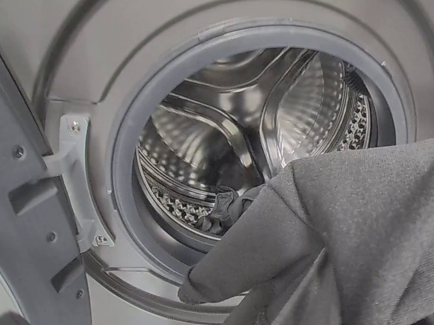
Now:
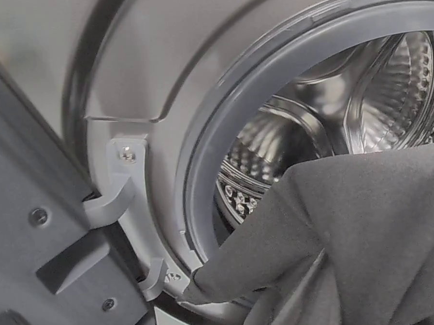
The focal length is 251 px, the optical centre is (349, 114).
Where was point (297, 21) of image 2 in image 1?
[193, 41]
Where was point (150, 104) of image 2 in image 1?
[93, 90]
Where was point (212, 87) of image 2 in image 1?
[136, 82]
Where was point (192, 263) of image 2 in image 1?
[114, 226]
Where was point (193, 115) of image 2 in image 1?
[123, 100]
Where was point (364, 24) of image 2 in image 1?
[237, 44]
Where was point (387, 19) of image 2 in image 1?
[253, 41]
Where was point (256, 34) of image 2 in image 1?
[167, 48]
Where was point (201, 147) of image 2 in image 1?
[126, 123]
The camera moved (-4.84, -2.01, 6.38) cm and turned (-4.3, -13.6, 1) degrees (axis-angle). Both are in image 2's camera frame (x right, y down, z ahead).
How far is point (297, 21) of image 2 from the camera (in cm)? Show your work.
In image 1: (193, 41)
Lens distortion: too large to triangulate
Estimated depth ≈ 11.0 cm
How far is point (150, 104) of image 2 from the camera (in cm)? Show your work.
In image 1: (93, 90)
Lens distortion: too large to triangulate
Estimated depth ≈ 10.7 cm
